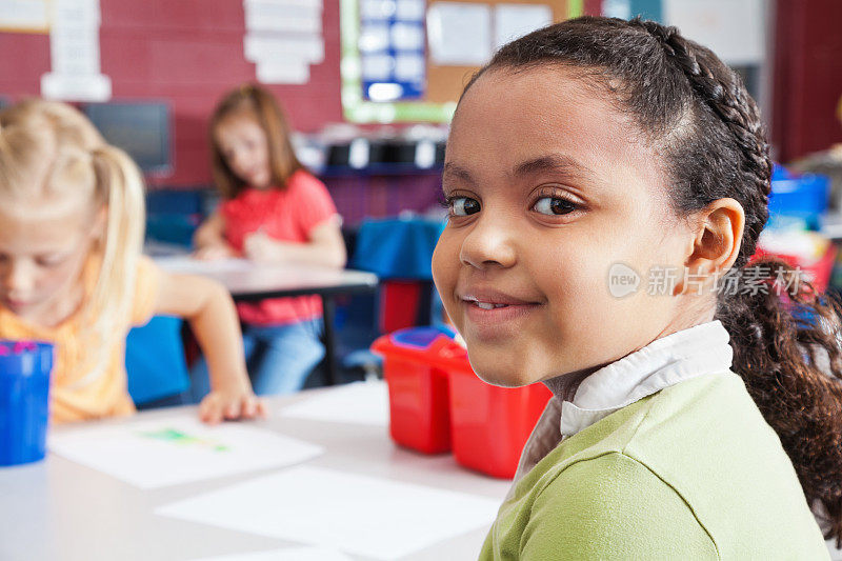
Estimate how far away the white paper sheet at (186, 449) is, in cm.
107.7
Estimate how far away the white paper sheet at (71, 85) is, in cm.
474.6
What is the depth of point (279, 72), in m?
5.340
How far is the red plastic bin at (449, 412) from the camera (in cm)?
98.0
